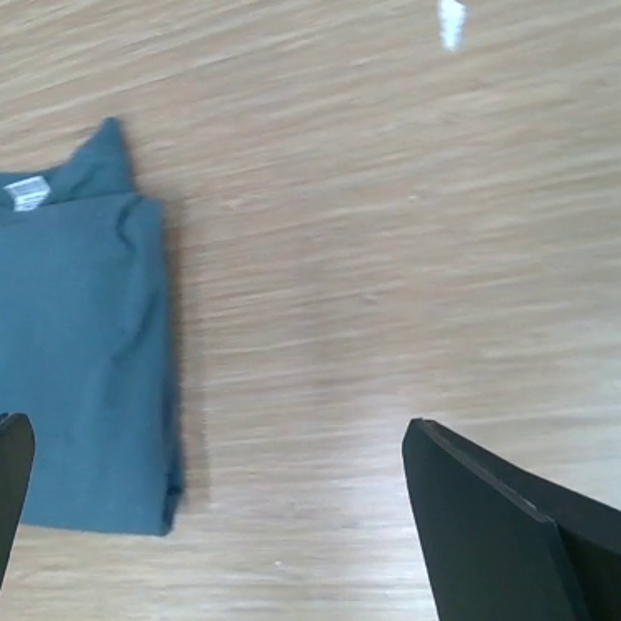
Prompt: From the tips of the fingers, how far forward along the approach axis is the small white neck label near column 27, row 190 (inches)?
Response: approximately 10.9 inches

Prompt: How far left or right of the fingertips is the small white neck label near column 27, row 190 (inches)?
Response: 5.1 inches left

